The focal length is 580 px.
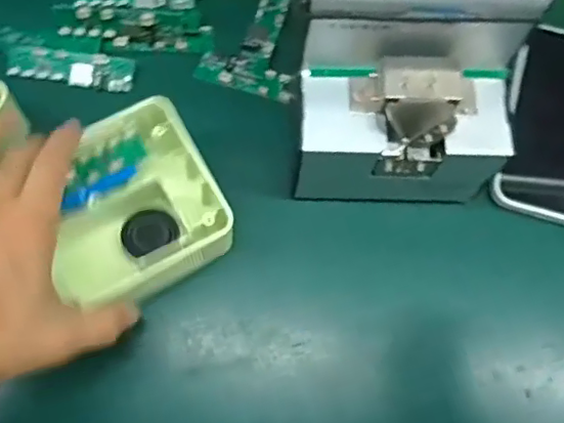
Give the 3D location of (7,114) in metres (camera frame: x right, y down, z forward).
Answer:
(-0.175, -0.062, 0.366)

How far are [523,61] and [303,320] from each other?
0.266 m

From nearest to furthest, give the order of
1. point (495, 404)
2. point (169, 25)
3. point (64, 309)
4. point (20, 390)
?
point (64, 309) → point (20, 390) → point (169, 25) → point (495, 404)

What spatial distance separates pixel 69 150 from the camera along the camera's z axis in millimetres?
355

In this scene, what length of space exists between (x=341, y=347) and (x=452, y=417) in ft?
0.349

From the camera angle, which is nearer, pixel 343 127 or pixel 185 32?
pixel 343 127

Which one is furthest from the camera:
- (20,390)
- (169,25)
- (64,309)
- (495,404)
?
(495,404)

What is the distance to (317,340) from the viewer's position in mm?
503

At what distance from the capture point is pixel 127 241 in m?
0.387

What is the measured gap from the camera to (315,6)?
0.298 m

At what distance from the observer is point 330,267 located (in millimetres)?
510

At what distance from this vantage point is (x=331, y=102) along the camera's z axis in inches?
13.61

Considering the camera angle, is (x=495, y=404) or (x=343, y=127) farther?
(x=495, y=404)

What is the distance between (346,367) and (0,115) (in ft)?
1.096

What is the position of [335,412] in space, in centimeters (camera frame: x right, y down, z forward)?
(4.5, 16.9, 49.1)

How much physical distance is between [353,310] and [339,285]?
1.00 inches

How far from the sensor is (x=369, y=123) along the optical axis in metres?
0.341

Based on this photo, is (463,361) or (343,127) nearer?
(343,127)

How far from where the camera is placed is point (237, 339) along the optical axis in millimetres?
483

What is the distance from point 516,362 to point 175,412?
276 millimetres

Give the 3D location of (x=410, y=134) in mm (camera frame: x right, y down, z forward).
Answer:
(75, -45, 343)

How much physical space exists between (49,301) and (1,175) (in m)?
0.075

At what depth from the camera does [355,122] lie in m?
0.341
